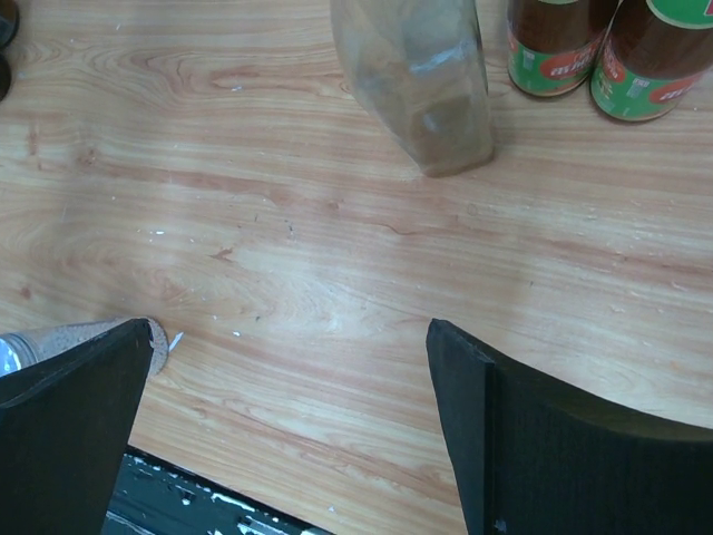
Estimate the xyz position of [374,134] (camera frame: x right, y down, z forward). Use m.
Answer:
(0.014, -0.105, 0.381)

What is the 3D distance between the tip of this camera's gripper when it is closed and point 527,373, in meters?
0.073

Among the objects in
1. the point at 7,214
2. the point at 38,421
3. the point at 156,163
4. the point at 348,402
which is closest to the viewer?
the point at 38,421

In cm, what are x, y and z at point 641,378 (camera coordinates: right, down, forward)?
(18.2, 7.1, 32.7)

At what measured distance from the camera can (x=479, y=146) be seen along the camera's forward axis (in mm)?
305

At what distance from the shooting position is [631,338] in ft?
1.080

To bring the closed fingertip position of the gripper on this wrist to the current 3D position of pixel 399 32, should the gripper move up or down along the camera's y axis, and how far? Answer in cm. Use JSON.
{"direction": "up", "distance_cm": 10.7}

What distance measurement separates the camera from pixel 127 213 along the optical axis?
0.454m

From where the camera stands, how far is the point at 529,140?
348 millimetres

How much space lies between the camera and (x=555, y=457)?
0.076 m

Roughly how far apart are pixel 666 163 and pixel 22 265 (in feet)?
1.966

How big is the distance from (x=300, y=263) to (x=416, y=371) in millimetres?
126

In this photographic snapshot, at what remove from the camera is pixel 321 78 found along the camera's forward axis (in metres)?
0.395

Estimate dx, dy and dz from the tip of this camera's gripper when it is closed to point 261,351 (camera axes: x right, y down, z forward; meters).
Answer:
(-0.061, 0.054, 0.260)

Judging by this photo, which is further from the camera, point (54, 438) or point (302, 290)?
point (302, 290)

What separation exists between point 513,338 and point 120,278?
362mm

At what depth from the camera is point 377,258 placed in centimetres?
37.9

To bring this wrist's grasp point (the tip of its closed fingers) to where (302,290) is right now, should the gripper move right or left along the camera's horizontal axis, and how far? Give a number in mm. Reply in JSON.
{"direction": "left", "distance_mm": 24}

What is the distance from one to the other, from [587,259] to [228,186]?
0.288 meters

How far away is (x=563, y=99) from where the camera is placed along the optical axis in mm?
342

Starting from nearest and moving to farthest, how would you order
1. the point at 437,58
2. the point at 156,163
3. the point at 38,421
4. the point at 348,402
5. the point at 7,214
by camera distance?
the point at 38,421 → the point at 437,58 → the point at 348,402 → the point at 156,163 → the point at 7,214

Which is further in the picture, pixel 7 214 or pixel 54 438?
pixel 7 214

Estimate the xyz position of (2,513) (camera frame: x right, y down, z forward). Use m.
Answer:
(-0.058, 0.040, 0.072)

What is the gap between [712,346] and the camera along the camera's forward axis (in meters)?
0.316

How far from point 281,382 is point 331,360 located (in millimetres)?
50

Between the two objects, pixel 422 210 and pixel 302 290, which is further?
pixel 302 290

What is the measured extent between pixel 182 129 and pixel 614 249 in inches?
14.47
